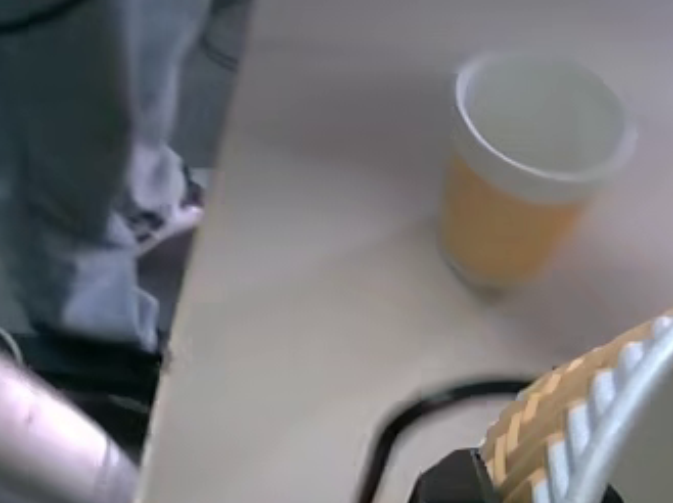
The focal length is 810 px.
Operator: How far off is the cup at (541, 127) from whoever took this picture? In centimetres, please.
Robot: 35.3 cm
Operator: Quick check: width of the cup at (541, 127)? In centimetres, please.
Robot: 6.2 cm
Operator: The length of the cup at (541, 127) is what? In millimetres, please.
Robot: 94 mm
